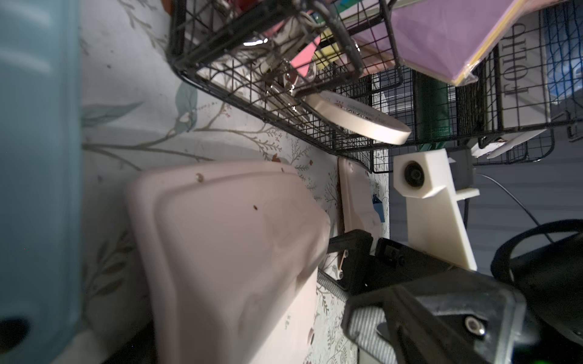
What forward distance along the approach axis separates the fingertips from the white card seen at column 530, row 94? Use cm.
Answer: 13.6 centimeters.
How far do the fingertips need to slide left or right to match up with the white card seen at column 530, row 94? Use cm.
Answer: Right 21.7 centimeters.
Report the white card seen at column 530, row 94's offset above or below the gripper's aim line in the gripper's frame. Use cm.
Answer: Up 7.1 centimeters.
